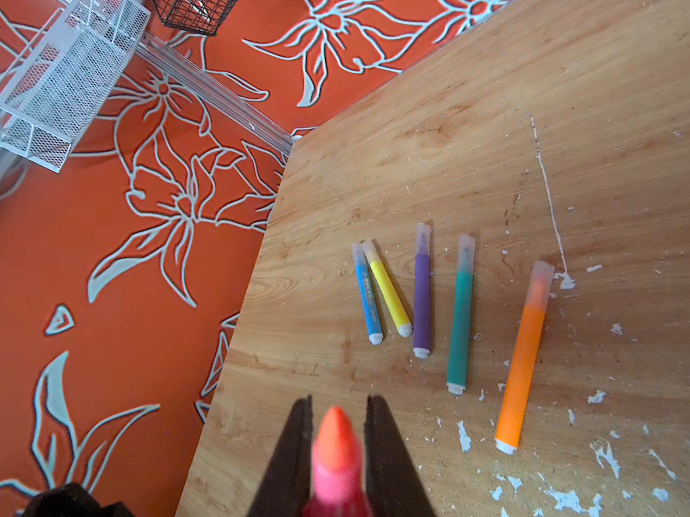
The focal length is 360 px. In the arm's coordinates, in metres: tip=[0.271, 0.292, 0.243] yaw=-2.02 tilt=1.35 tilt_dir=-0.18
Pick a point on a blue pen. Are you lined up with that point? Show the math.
Blue pen: pixel (375, 331)
Spot straight below the gripper: (643, 495)
Gap right in the picture: about -0.175 m
Gap up in the picture: about 0.152 m
Picture right, in the arm's axes = (cos(yaw), sin(yaw)) = (cos(-2.02), sin(-2.02)) = (-0.434, -0.901)
Picture up, in the arm's axes = (-sin(yaw), cos(yaw)) = (0.901, -0.434)
Move = gap right * picture right + gap up * picture up = -0.175 * (-0.434, -0.901) + 0.152 * (0.901, -0.434) = (0.213, 0.092) m
New position = tip + move = (0.271, 0.292) + (0.213, 0.092) = (0.484, 0.384) m
Length of the move = sqrt(0.213^2 + 0.092^2) = 0.232 m
Lined up (within 0.02 m)? 0.232 >= 0.02, so no
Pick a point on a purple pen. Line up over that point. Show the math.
Purple pen: pixel (421, 326)
Spot straight below the gripper: (643, 495)
Gap right in the picture: about -0.116 m
Gap up in the picture: about 0.135 m
Picture right, in the arm's axes = (cos(yaw), sin(yaw)) = (cos(-2.02), sin(-2.02)) = (-0.434, -0.901)
Picture up, in the arm's axes = (-sin(yaw), cos(yaw)) = (0.901, -0.434)
Move = gap right * picture right + gap up * picture up = -0.116 * (-0.434, -0.901) + 0.135 * (0.901, -0.434) = (0.172, 0.046) m
New position = tip + move = (0.271, 0.292) + (0.172, 0.046) = (0.443, 0.338) m
Length of the move = sqrt(0.172^2 + 0.046^2) = 0.178 m
Lined up to begin with (within 0.02 m)? 0.178 >= 0.02, so no
